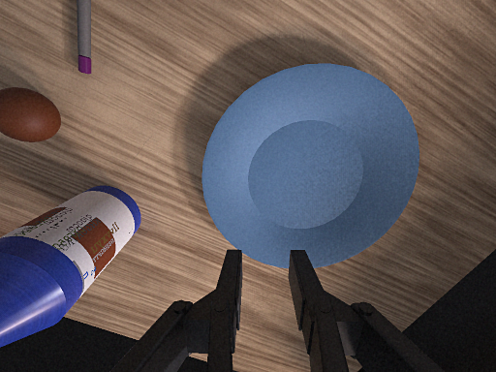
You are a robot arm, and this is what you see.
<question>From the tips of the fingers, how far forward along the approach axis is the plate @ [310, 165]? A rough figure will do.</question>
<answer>Approximately 0.11 m.</answer>
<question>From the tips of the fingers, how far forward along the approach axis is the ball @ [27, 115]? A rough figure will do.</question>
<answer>Approximately 0.08 m.</answer>
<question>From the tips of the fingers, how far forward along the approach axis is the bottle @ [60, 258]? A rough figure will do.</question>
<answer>Approximately 0.02 m.</answer>
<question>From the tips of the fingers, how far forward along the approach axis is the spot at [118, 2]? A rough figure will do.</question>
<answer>Approximately 0.12 m.</answer>
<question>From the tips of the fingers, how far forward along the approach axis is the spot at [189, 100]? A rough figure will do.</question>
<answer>Approximately 0.12 m.</answer>
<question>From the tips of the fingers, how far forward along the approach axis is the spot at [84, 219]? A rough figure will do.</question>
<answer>Approximately 0.05 m.</answer>
